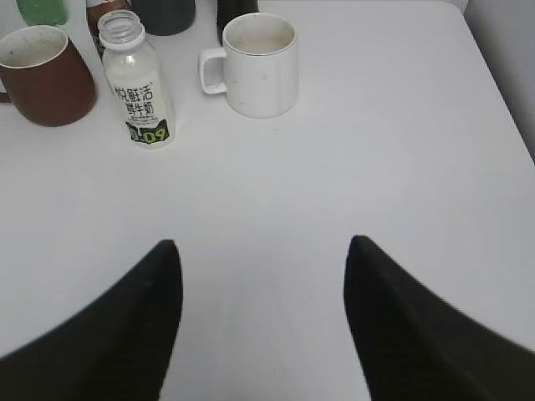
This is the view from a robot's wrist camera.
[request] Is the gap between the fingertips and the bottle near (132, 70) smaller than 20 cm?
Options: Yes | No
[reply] No
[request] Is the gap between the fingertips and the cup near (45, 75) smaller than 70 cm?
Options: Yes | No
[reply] Yes
